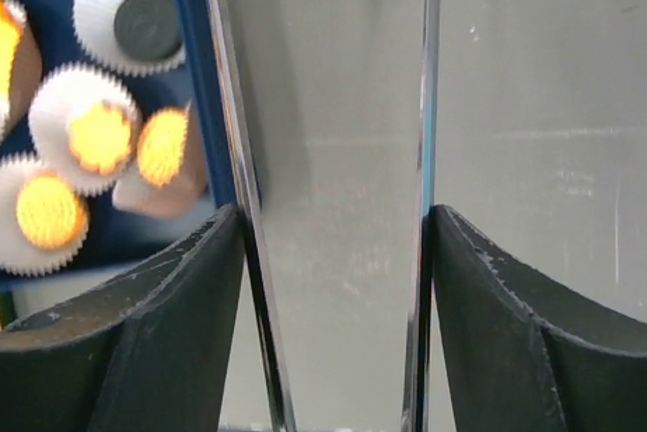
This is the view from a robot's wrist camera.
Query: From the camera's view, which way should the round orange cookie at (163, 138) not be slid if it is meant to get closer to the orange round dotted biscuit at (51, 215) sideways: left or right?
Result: right
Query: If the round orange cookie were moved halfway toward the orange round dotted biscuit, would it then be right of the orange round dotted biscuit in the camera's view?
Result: yes
